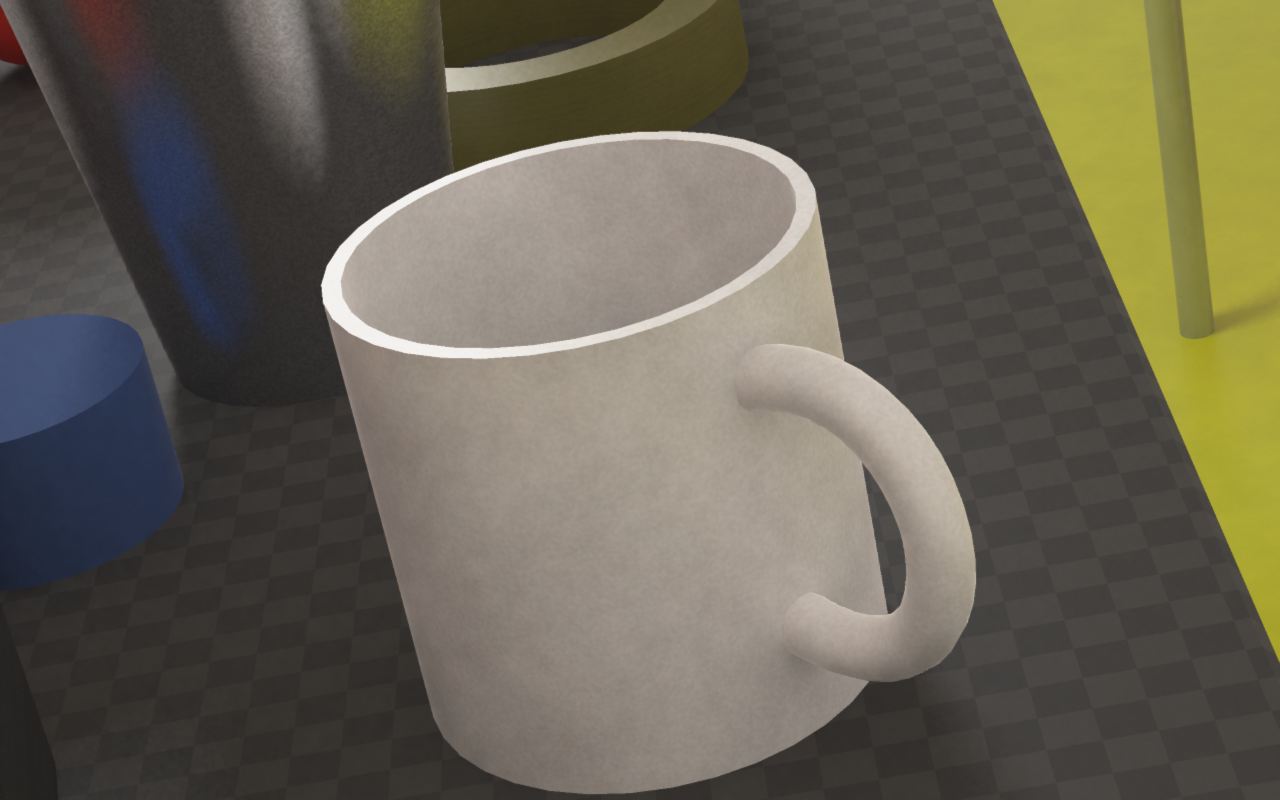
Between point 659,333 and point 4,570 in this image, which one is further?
point 4,570

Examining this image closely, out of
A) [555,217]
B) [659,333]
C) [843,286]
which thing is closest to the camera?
[659,333]

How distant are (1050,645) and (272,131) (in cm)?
18.7

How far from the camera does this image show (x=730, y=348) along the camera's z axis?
1.352ft

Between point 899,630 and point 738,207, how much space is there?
85mm

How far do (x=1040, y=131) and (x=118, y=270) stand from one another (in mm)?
214

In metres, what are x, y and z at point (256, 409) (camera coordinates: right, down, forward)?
(-0.079, 0.002, 0.582)

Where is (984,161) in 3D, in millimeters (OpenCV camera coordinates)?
(76, -52, 623)

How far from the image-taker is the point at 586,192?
473 mm

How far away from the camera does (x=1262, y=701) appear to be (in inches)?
16.94

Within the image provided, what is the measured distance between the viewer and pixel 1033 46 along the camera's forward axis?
2.88 meters

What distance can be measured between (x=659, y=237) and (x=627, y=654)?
0.08 m

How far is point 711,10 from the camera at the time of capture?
0.67 meters

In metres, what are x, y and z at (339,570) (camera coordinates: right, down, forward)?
(-0.055, 0.031, 0.517)

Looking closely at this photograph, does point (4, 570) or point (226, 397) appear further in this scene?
point (226, 397)

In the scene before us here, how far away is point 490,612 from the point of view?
431 millimetres

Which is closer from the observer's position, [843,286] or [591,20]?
[843,286]

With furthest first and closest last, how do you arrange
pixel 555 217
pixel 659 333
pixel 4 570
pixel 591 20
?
pixel 591 20
pixel 4 570
pixel 555 217
pixel 659 333

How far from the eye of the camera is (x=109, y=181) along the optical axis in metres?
0.56

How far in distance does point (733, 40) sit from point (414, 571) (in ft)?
0.90

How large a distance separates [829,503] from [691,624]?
0.097 ft

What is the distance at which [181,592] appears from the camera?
521 mm

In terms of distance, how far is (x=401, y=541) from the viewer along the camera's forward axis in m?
0.44
